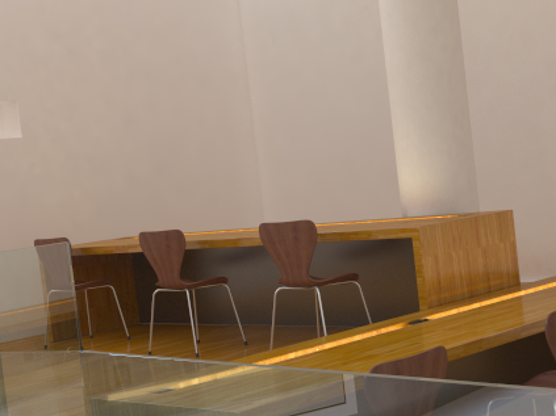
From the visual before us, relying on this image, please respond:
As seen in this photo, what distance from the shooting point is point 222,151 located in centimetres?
944

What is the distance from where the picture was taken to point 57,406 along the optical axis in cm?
389

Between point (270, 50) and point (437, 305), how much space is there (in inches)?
177

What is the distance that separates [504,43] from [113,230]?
10.2 ft

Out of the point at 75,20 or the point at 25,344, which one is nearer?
the point at 25,344

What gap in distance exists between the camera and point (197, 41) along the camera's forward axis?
9.32 m

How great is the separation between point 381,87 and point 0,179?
285 centimetres

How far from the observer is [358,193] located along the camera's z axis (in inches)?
353

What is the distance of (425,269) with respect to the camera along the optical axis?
5.35 meters

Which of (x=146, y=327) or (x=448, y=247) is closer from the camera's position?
(x=448, y=247)

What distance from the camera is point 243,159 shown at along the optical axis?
9597 millimetres

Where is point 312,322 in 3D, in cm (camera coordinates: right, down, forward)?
(20, 68, 690)

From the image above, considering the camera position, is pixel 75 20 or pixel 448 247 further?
pixel 75 20

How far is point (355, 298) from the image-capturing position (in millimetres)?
6641

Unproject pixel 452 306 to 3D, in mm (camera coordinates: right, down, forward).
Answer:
(797, 450, 5309)

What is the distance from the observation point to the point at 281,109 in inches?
372

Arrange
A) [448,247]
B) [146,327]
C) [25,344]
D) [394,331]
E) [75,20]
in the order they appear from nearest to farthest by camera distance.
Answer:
[25,344], [394,331], [448,247], [146,327], [75,20]

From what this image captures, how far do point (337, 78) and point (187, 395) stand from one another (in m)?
5.75

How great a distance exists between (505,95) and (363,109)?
1.27m

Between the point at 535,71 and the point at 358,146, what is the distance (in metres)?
1.65

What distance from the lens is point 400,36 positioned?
20.7ft

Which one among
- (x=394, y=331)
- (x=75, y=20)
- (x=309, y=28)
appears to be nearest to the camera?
(x=394, y=331)

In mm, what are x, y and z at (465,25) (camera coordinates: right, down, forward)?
(1300, -1262, 8097)
